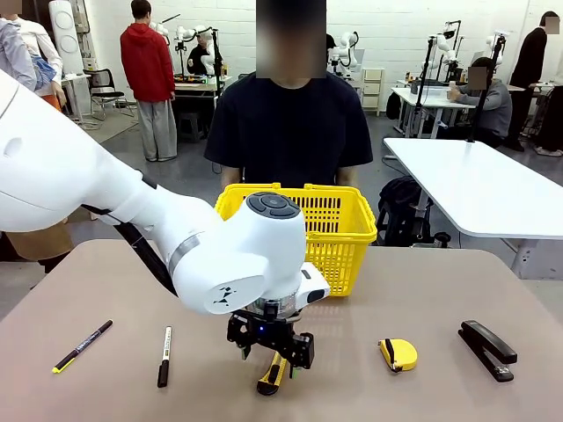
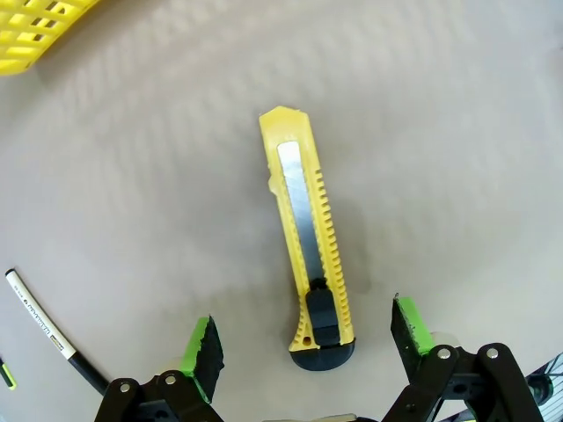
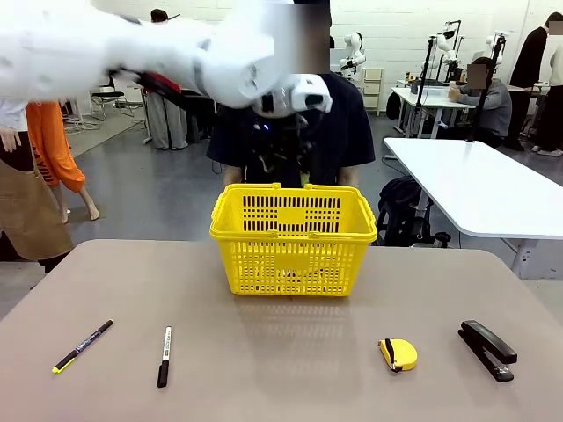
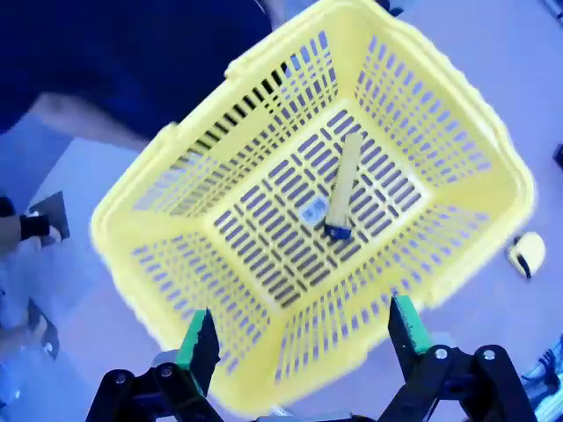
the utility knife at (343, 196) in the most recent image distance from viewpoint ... 40 centimeters
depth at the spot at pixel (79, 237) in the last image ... 153 centimeters
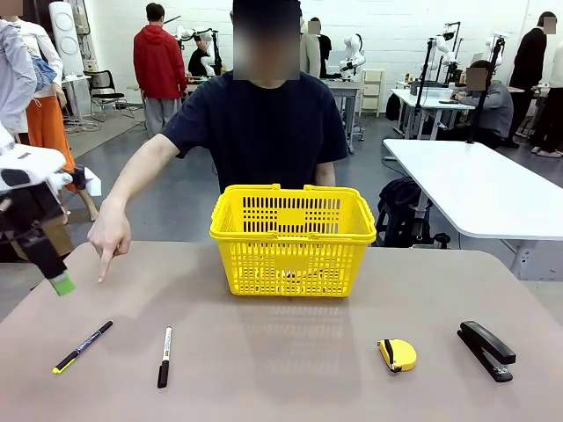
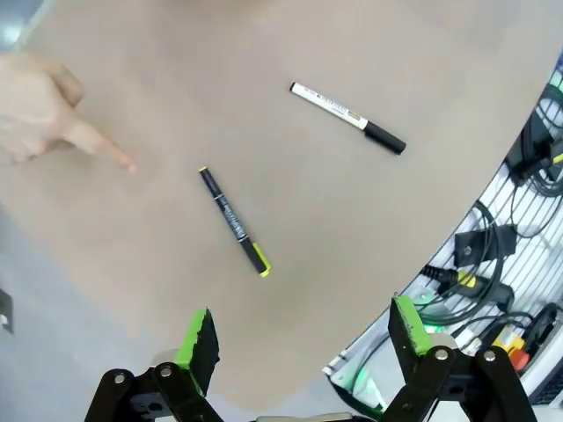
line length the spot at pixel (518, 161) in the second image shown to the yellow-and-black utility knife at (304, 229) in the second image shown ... 12 centimeters
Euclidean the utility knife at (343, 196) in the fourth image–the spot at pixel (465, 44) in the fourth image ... 31 centimeters
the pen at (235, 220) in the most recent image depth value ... 33 centimeters
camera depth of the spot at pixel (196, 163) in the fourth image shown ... 32 centimeters
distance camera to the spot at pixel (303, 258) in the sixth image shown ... 34 centimeters
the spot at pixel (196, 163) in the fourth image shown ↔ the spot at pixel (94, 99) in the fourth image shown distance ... 23 centimeters
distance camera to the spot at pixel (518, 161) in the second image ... 14 centimeters
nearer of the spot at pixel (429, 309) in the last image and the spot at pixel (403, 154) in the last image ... the spot at pixel (403, 154) in the last image
